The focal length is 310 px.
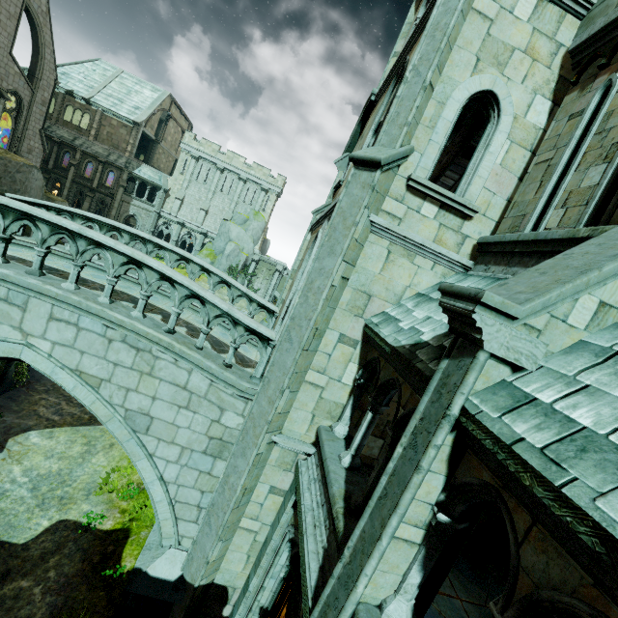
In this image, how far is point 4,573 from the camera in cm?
716

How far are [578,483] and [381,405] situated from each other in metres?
3.40

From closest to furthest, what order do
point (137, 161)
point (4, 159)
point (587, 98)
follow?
point (587, 98), point (4, 159), point (137, 161)

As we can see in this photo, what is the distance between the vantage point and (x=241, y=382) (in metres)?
6.31

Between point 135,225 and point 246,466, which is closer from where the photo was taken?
point 246,466

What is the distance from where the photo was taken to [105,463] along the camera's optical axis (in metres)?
10.5

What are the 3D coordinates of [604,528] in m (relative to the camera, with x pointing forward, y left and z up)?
(1.58, -1.52, -1.12)

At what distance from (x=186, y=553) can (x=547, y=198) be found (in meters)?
9.98

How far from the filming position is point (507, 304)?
8.21ft

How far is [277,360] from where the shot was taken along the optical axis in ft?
19.6

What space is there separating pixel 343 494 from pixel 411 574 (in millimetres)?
1606

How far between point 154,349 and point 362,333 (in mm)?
4192

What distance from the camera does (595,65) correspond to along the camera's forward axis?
5.05 metres

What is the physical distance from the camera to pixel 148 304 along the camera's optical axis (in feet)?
26.2

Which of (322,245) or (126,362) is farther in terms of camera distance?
(126,362)

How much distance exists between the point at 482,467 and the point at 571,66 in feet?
23.9

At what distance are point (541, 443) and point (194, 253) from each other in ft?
145

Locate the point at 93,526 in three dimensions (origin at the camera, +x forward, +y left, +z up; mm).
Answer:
(8570, 5986, -6039)

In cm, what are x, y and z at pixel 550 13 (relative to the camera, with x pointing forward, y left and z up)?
(543, -425, 520)

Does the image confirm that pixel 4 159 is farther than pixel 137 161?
No

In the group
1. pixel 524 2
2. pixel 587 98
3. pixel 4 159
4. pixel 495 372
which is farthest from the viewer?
pixel 4 159

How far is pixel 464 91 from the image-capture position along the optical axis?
553 cm

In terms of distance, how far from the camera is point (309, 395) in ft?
20.9
